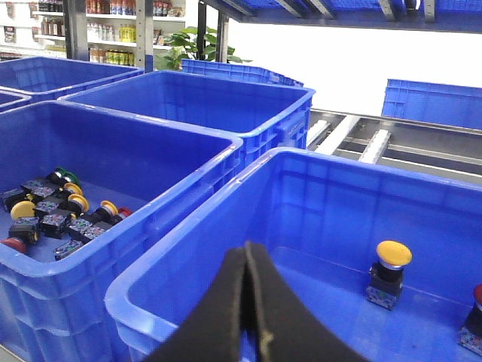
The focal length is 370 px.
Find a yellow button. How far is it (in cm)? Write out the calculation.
Pixel: (394, 253)
Edge pixels: (377, 253), (411, 253)
Apparent span = 411 - 377 = 34 px
Physical span: about 3.8 cm
Distance from the camera = focal length * physical span / apparent span = 370 * 3.8 / 34 = 41.4 cm
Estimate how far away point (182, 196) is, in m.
0.412
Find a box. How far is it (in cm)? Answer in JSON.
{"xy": [320, 211], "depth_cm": 50.5}
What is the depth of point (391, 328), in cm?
43.4
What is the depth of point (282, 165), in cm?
50.2
